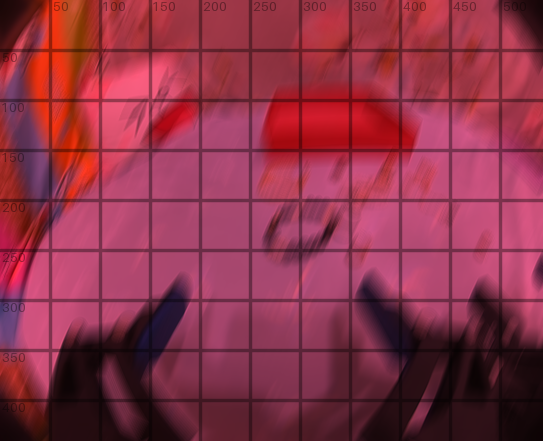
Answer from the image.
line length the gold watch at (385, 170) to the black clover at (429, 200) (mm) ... 74
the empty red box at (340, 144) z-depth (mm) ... 276
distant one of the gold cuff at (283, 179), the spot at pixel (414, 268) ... gold cuff at (283, 179)
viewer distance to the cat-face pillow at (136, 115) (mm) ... 409
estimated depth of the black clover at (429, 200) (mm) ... 194
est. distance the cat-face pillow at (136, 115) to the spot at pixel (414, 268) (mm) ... 626
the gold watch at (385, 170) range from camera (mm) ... 243
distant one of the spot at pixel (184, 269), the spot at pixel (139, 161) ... spot at pixel (139, 161)
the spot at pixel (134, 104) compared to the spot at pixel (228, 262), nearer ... spot at pixel (228, 262)
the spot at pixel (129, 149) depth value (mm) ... 424
